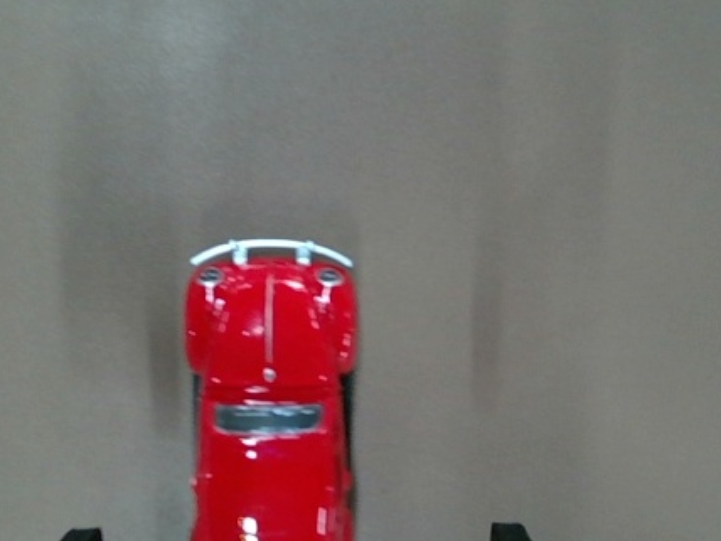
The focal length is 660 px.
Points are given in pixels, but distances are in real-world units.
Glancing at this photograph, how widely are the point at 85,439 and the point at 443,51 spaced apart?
14.9 centimetres

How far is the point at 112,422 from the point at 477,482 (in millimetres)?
108

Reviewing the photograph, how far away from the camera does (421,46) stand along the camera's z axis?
0.601 feet

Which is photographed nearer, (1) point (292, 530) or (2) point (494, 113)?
(1) point (292, 530)

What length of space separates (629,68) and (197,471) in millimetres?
163

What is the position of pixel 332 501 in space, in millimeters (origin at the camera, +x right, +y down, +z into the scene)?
(-7, 59, 165)

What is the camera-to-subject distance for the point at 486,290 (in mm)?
191

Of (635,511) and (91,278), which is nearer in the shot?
(91,278)

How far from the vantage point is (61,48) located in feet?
0.565

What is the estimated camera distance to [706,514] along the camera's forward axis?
20.3 cm

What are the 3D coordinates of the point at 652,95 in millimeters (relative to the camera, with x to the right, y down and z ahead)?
(84, -51, 192)

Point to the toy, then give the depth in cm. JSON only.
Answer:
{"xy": [272, 454], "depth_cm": 16.0}

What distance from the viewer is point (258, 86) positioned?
0.179 metres

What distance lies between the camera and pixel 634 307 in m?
0.196

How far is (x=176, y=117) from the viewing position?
0.582 ft

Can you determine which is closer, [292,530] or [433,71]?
[292,530]

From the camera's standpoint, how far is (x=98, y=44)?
0.173 meters

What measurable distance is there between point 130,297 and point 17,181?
0.141ft
